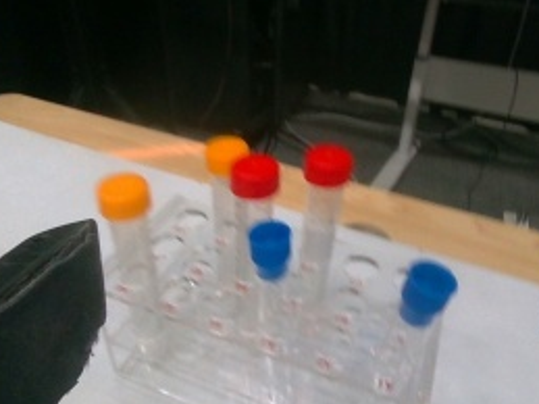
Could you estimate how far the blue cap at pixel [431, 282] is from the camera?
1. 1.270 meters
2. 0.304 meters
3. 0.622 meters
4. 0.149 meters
4.
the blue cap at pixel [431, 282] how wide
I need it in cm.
1.3 centimeters
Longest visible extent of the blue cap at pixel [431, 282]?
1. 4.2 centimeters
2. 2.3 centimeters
2.
